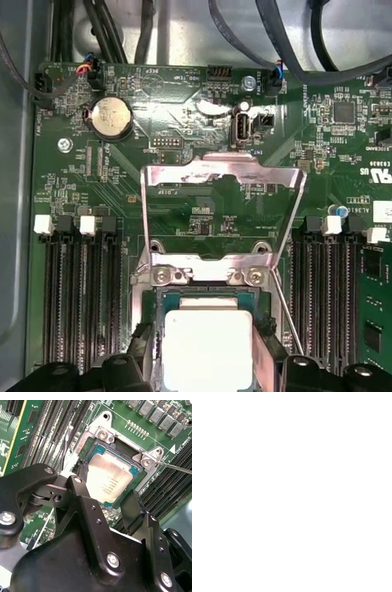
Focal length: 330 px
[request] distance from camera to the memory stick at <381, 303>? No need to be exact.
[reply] Roughly 0.15 m
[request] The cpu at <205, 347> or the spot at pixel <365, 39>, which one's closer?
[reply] The cpu at <205, 347>
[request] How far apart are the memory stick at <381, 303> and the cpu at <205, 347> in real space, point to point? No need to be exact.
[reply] Roughly 0.08 m
